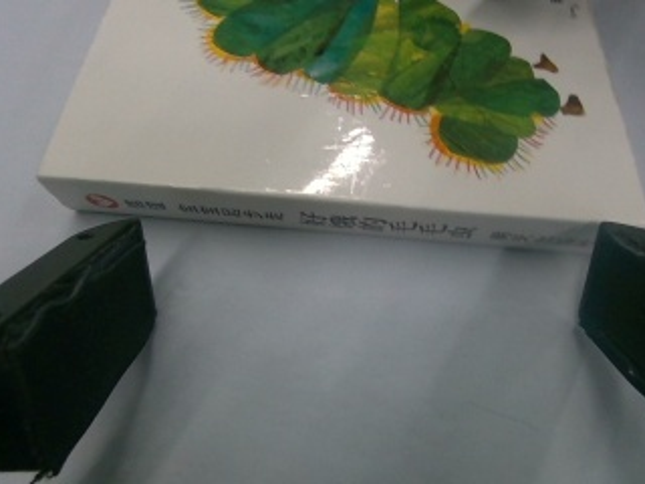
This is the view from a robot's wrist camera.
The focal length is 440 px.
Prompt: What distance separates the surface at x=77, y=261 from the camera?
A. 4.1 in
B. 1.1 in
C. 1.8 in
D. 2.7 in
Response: D. 2.7 in

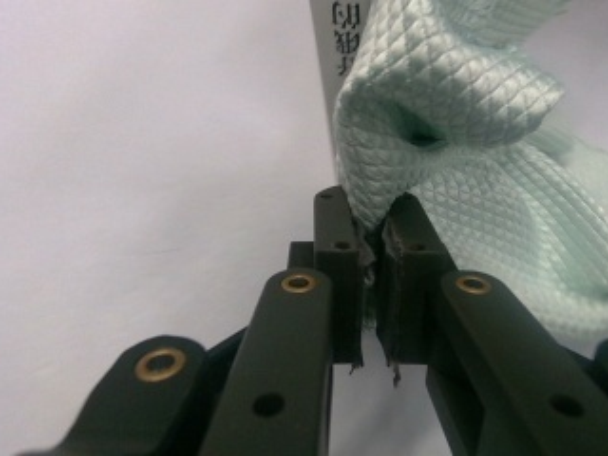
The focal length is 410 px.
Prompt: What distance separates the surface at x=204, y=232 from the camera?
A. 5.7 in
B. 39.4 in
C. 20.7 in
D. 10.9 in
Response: A. 5.7 in

